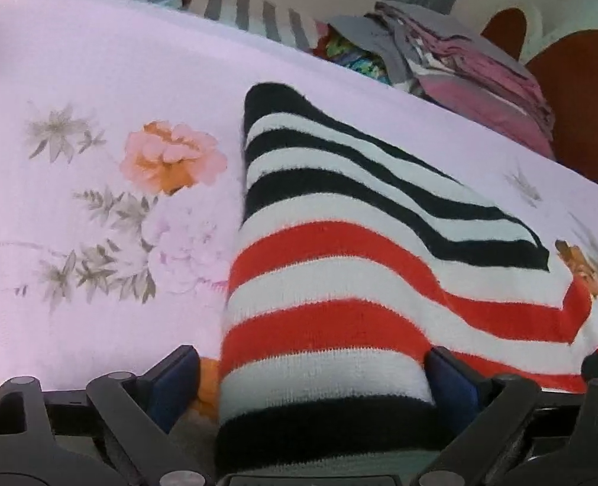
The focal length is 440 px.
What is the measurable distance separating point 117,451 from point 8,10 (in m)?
0.349

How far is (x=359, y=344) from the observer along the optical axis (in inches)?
4.89

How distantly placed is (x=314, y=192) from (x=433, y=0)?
5.780 ft

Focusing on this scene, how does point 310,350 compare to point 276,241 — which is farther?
point 276,241

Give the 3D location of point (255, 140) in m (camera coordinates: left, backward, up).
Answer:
(0.021, -0.208, 0.049)

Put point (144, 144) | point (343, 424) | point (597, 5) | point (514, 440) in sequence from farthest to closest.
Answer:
point (597, 5) → point (144, 144) → point (343, 424) → point (514, 440)

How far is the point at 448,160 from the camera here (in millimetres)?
370

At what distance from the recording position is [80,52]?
9.99 inches

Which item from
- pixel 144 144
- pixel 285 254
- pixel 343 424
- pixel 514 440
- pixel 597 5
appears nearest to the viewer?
pixel 514 440

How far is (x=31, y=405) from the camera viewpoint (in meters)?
0.076

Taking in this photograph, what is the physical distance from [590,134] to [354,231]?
4.247 feet

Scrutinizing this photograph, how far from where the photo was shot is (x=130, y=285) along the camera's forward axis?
16.5cm

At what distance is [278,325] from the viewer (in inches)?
5.16

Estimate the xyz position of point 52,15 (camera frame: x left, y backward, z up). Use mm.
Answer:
(196, -276, 179)

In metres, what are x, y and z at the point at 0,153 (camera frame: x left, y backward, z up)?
(0.143, -0.173, 0.043)

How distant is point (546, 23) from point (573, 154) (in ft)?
2.052

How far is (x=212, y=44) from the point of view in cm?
33.6

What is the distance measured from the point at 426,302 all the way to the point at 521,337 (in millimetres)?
65

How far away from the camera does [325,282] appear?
0.139 m

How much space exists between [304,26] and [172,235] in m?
1.479

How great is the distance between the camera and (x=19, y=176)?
17.1 cm

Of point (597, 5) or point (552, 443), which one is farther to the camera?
point (597, 5)

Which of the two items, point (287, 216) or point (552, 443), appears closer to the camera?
point (552, 443)
